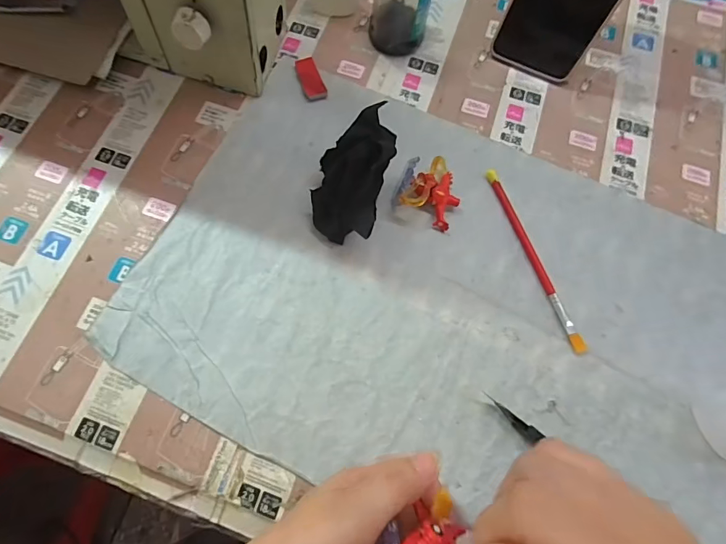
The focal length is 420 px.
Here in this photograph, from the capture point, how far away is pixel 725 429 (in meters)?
0.30

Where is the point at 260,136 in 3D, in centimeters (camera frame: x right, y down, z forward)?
(-8.8, -11.5, 34.9)

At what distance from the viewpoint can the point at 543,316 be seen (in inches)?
12.74

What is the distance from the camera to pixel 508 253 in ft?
1.11

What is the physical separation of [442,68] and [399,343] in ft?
0.86

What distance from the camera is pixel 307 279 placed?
311mm

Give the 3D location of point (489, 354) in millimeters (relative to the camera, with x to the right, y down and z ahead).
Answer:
(89, 59, 309)

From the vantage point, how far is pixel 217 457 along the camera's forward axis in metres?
0.26

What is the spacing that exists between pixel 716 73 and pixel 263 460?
0.52 metres

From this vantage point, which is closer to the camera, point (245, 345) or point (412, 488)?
point (412, 488)

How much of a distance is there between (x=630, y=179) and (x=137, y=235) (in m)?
0.40

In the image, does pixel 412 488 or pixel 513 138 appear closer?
pixel 412 488

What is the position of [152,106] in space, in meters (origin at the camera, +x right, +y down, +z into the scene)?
(-0.184, -0.144, 0.350)

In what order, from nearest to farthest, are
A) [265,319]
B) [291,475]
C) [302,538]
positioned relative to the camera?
[302,538] < [291,475] < [265,319]

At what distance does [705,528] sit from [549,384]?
124mm

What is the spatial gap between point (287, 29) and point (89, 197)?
23.8cm

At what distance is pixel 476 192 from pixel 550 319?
0.11 metres

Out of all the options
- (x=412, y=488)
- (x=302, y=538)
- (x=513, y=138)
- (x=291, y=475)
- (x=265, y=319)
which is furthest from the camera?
(x=513, y=138)

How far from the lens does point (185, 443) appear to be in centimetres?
26.4

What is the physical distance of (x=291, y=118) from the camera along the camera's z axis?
35.8cm

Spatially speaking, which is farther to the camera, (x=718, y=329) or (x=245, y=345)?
(x=718, y=329)

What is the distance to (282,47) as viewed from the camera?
387 mm

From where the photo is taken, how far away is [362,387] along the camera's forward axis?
290mm
